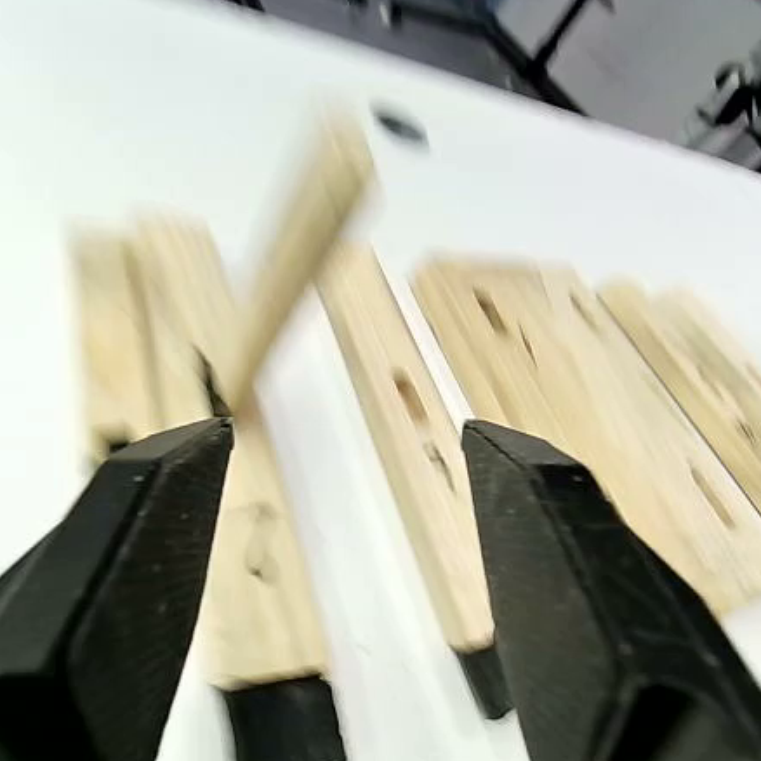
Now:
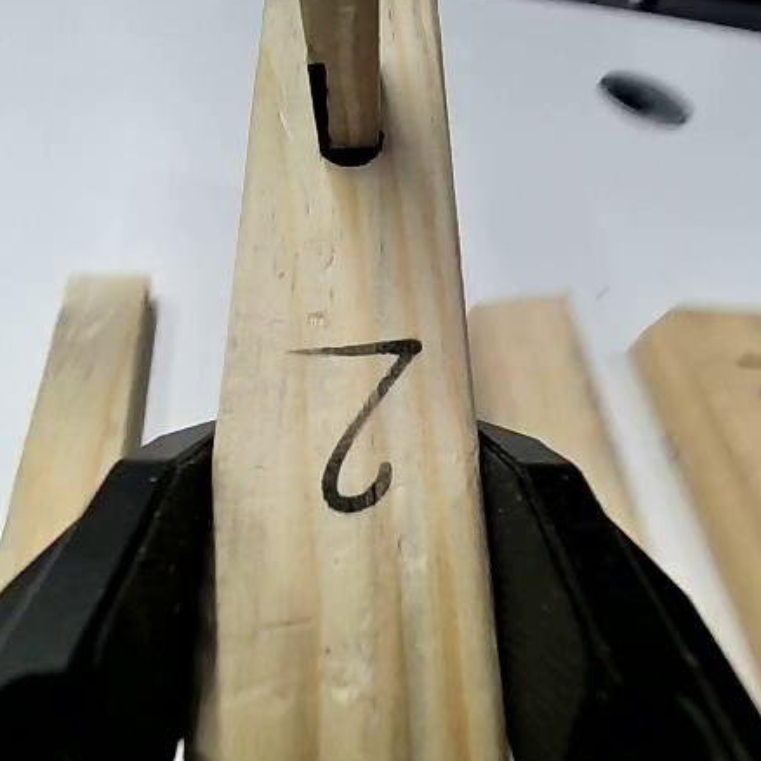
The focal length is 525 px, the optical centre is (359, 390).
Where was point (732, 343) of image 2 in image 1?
[458, 270]
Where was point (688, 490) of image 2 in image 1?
[443, 352]
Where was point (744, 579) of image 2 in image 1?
[470, 387]
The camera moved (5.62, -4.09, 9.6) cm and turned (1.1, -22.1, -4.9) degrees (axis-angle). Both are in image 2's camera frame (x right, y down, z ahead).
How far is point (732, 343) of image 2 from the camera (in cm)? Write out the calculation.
Match in image 1: (458, 270)
Lens distortion: small
Corrected for the turn = (458, 270) rotated by (-1.1, 22.1, 4.9) degrees = (708, 281)
Parallax in y = 281 − 343 = -62 px
Pixels from centre = 281 − 390 = -109 px
Depth = (focal length × move down − pixels from centre × move ahead) ÷ parallax = (525 × (-4.09) − (-109) × 9.6) ÷ (-62) = (-2147.25 − (-1046.4)) ÷ (-62) = -1100.85 ÷ (-62) = 17.8 cm
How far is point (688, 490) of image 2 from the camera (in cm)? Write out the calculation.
Match in image 1: (443, 352)
Lens distortion: small
Corrected for the turn = (443, 352) rotated by (-1.1, 22.1, 4.9) degrees = (680, 375)
Parallax in y = 375 − 490 = -115 px
Pixels from centre = 375 − 390 = -15 px
Depth = (focal length × move down − pixels from centre × move ahead) ÷ parallax = (525 × (-4.09) − (-15) × 9.6) ÷ (-115) = (-2147.25 − (-144)) ÷ (-115) = -2003.25 ÷ (-115) = 17.4 cm
